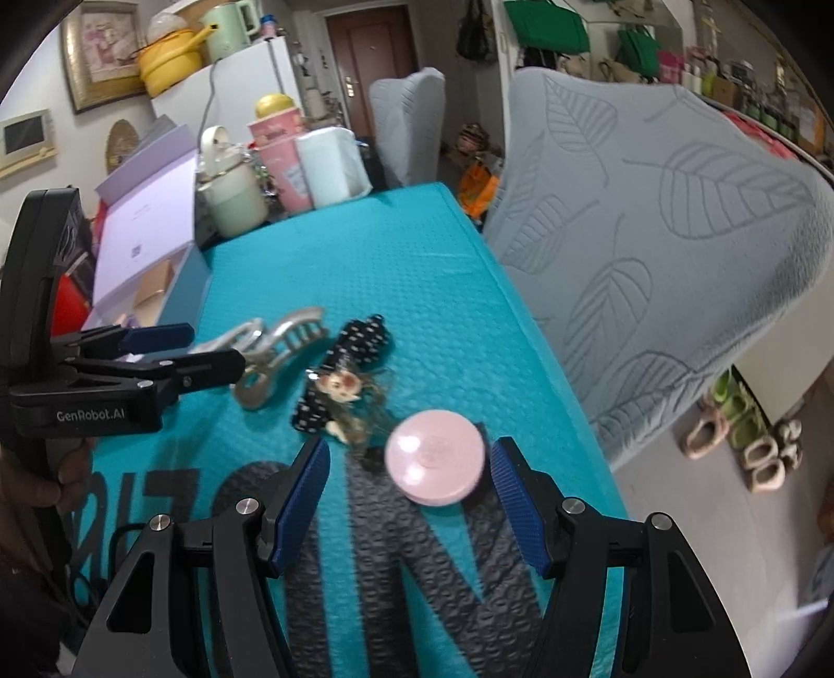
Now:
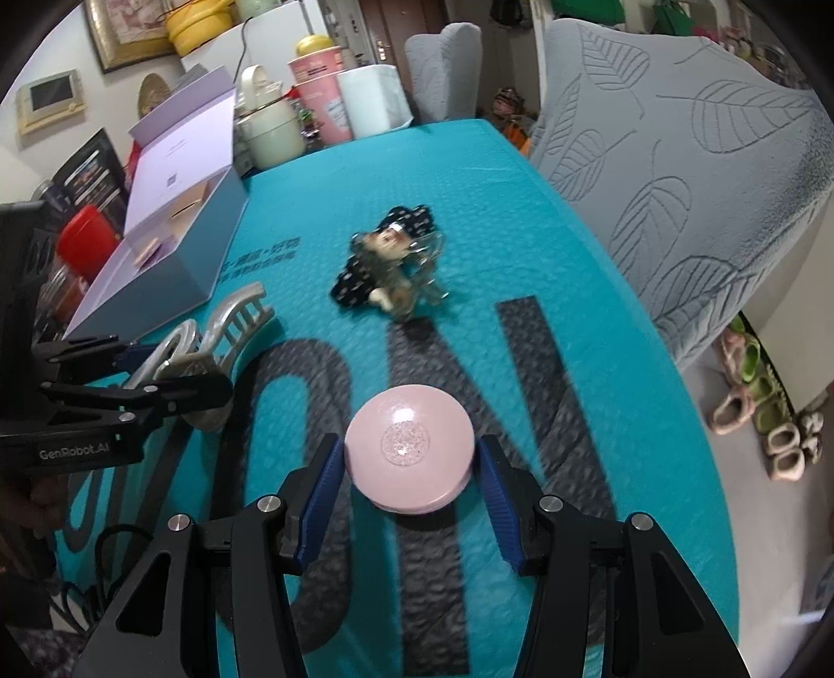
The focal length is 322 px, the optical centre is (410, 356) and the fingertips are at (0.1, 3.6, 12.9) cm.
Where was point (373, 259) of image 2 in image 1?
[327, 399]
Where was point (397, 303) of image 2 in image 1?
[352, 441]
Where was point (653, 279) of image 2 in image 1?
[609, 369]
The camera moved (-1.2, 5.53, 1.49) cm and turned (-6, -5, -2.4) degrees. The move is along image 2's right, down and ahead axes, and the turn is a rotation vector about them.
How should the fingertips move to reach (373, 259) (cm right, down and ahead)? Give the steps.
Same point in image 1: (327, 399)
Lens distortion: small
With the camera's turn undone = (327, 399) rotated by (6, 5, 2.4) degrees = (356, 362)
Parallax in y = 362 - 259 = 103 px
Pixels from centre = 362 - 356 = 6 px
Depth = (focal length * move down - pixels from centre * move ahead) / parallax = (322 * 5.53 - 6 * 1.49) / 103 = (1780.66 - 8.94) / 103 = 1771.72 / 103 = 17.2 cm
Right of the camera: about -2.0 cm
Down from the camera: about -5.4 cm
Offset = (right, down, depth) - fingertips = (-2.0, -5.4, 17.2) - (0.1, 3.6, 12.9) = (-2.1, -9.0, 4.3) cm
Between the fingers? no
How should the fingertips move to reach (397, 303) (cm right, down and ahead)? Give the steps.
Same point in image 1: (352, 441)
Lens distortion: small
With the camera's turn undone = (352, 441) rotated by (6, 5, 2.4) degrees = (379, 403)
Parallax in y = 403 - 303 = 100 px
Pixels from centre = 403 - 356 = 47 px
Depth = (focal length * move down - pixels from centre * move ahead) / parallax = (322 * 5.53 - 47 * 1.49) / 100 = (1780.66 - 70.03) / 100 = 1710.63 / 100 = 17.1 cm
Right of the camera = (x - centre x) * depth / focal length = (397 - 410) * 17.1 / 322 = -0.7 cm
Down from the camera = (y - centre y) * depth / focal length = (303 - 356) * 17.1 / 322 = -2.8 cm
Offset = (right, down, depth) - fingertips = (-0.7, -2.8, 17.1) - (0.1, 3.6, 12.9) = (-0.8, -6.4, 4.2) cm
Between the fingers? no
